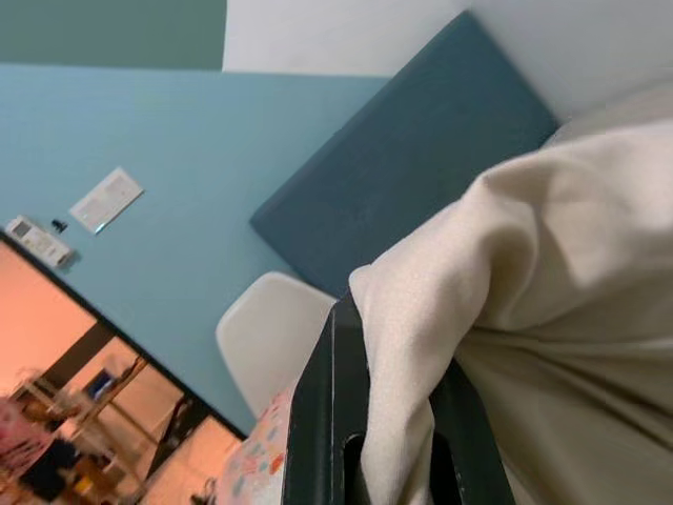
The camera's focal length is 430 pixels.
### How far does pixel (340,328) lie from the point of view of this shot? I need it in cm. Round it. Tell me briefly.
Its depth is about 8 centimeters.

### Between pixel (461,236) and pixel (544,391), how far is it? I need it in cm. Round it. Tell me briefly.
It's about 5 centimeters.

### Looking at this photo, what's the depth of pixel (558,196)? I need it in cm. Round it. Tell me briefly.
Looks like 8 centimeters.

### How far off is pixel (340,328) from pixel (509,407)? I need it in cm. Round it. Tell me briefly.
Approximately 5 centimeters.

